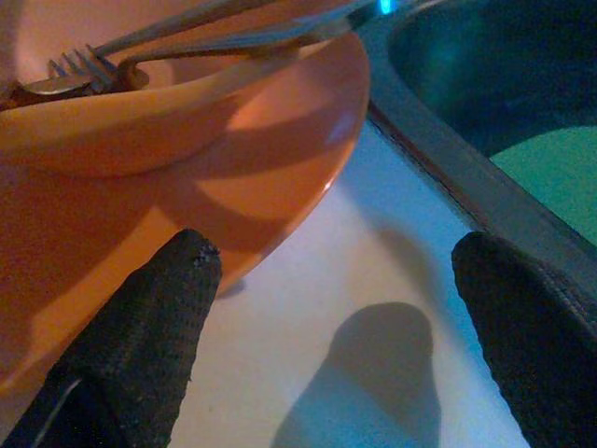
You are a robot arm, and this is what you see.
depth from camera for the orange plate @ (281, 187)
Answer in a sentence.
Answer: The orange plate @ (281, 187) sits 12.8 cm from the camera.
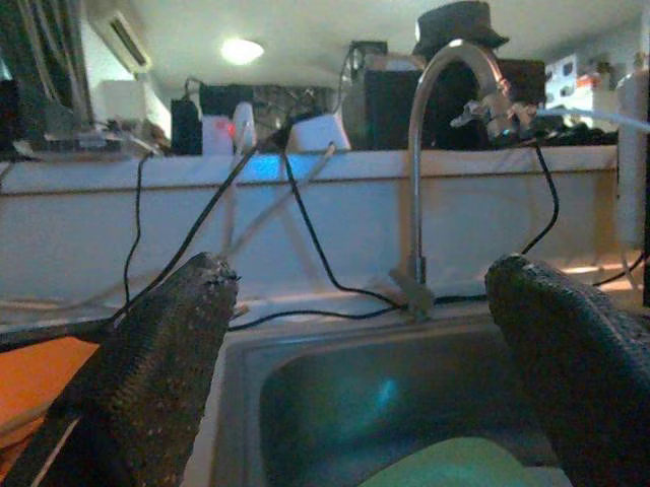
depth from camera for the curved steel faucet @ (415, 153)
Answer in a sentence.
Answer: The curved steel faucet @ (415, 153) sits 54.4 cm from the camera.
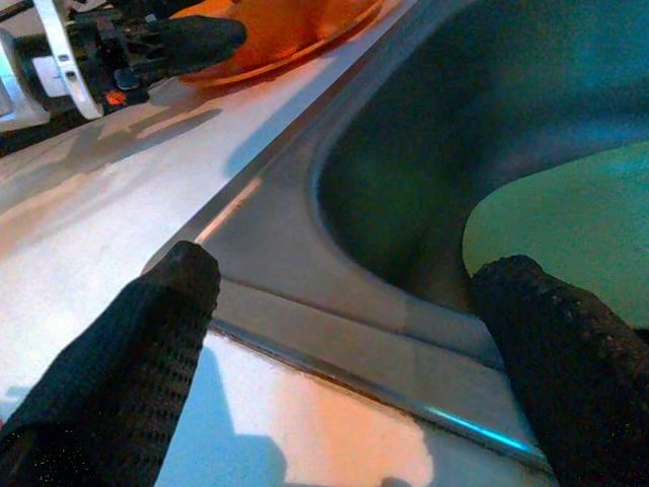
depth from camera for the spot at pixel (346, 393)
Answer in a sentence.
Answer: The spot at pixel (346, 393) sits 10.7 cm from the camera.
